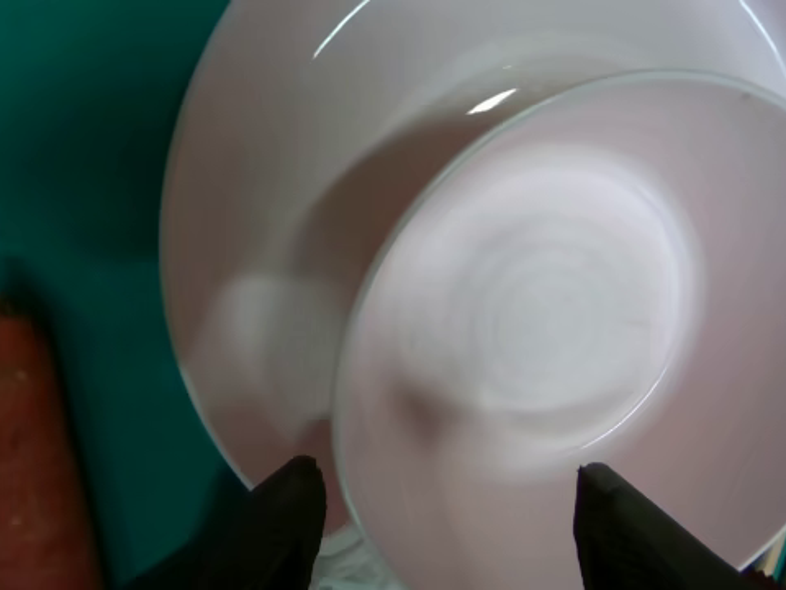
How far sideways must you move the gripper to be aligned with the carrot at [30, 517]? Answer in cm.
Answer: 9.1 left
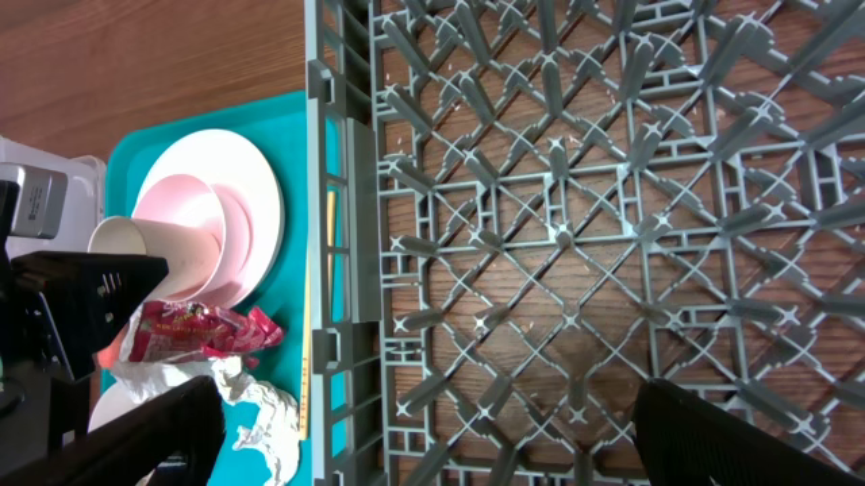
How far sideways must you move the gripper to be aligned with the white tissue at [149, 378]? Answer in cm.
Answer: 24.4 left
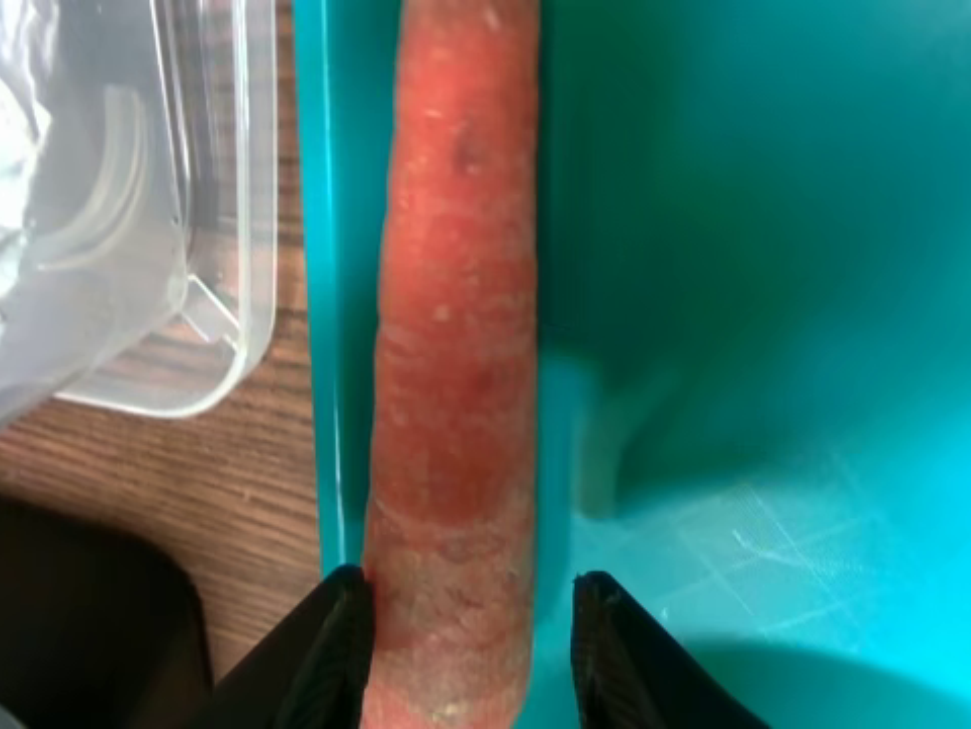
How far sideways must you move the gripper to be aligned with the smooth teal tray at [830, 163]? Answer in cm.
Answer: 4.2 right
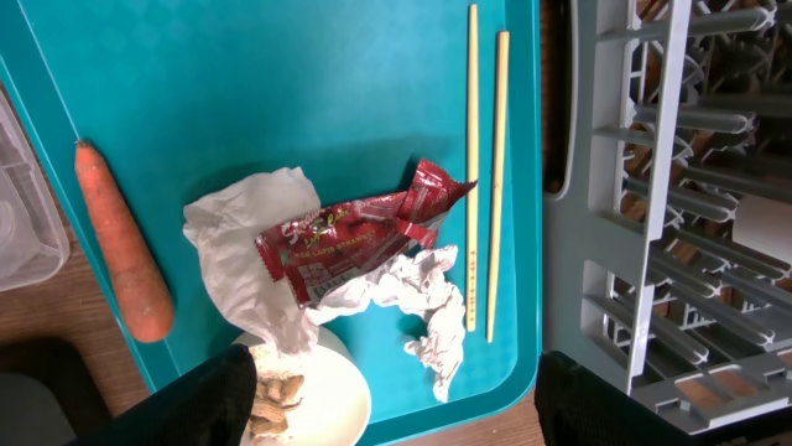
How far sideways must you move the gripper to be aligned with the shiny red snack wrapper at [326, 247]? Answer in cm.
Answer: 4.4 left
